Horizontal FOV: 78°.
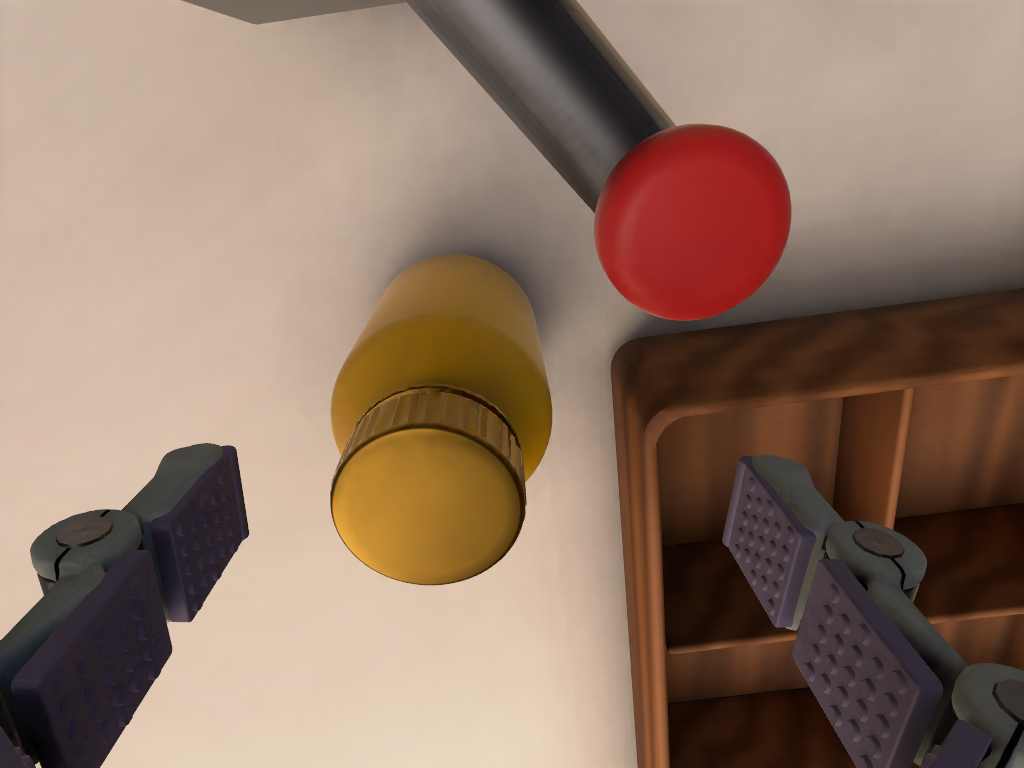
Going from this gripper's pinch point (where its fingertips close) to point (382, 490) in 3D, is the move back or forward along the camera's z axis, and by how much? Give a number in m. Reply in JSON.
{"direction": "back", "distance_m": 0.026}

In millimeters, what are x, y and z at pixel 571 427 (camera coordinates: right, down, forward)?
(21, 15, 221)

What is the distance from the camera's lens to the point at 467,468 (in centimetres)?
11.1

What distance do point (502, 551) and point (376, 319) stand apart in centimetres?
6.5

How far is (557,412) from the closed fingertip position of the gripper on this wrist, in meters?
0.09

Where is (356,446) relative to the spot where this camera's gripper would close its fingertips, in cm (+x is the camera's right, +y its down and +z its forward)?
(-2.2, -1.3, -2.9)

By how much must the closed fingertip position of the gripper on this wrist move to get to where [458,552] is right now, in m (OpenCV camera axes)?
(-0.005, 0.008, -0.020)

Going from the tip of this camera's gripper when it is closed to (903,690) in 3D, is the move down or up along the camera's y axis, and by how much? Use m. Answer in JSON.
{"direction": "down", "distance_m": 0.017}

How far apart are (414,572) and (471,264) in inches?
3.72

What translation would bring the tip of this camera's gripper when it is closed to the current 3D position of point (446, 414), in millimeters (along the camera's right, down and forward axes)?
(-7, -18, -26)

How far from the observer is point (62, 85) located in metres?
0.17

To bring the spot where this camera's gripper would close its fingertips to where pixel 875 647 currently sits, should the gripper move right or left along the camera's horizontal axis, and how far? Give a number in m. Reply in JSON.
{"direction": "right", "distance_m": 0.057}

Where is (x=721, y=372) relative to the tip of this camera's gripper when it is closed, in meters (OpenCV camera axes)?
(0.062, -0.027, 0.034)

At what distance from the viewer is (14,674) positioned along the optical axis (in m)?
0.08

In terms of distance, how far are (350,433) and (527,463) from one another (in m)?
0.04

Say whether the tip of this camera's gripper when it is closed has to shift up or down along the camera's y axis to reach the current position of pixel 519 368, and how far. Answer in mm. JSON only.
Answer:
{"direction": "up", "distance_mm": 27}

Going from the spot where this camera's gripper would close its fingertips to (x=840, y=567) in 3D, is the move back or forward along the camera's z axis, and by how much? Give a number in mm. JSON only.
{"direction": "back", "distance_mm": 36}

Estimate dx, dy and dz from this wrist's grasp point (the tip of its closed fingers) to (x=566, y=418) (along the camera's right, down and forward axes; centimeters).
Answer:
(2.4, -1.2, 8.2)

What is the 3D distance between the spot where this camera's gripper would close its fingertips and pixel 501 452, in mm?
30

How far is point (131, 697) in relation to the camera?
0.314 feet
